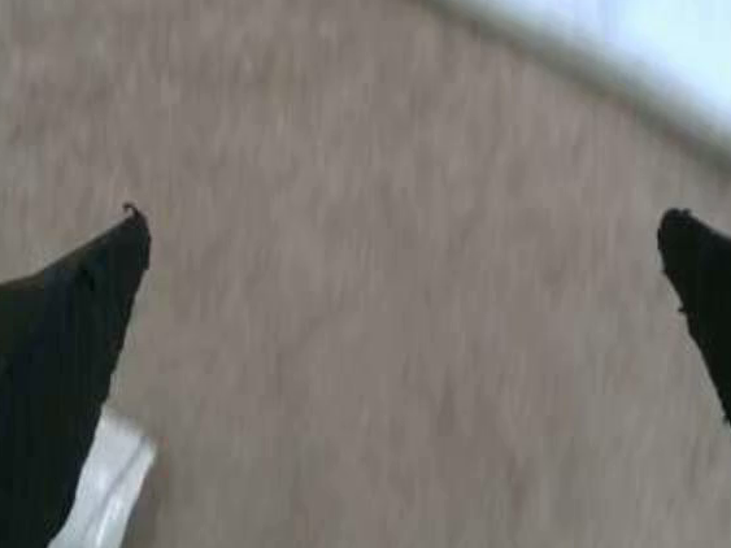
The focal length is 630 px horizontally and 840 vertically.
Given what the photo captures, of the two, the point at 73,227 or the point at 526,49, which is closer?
the point at 73,227

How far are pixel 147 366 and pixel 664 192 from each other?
23.2 cm

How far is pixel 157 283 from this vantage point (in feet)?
0.82

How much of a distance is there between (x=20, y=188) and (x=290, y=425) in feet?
0.43

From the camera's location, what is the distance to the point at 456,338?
0.26 metres

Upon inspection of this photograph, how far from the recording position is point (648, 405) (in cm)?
26.1

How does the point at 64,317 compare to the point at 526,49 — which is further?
the point at 526,49

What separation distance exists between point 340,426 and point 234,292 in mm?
58

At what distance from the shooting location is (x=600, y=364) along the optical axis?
0.864 feet

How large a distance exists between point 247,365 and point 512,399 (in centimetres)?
10.6

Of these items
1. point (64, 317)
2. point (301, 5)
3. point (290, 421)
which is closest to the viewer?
point (64, 317)

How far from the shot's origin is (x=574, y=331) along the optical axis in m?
0.27

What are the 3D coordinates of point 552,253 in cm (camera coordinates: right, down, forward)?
(8.1, -0.7, 27.3)

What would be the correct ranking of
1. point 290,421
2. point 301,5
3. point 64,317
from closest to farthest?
point 64,317 < point 290,421 < point 301,5

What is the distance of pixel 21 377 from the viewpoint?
0.08 metres

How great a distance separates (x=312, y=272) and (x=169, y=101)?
85 mm

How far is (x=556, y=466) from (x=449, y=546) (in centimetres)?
4.9

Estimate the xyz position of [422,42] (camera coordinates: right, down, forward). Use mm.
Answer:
(27, -82, 292)

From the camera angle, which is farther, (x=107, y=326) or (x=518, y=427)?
(x=518, y=427)

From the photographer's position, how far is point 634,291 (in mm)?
273

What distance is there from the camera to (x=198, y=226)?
257 mm

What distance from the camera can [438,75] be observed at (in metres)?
0.29

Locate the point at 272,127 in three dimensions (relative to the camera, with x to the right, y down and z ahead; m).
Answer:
(-0.041, -0.048, 0.272)
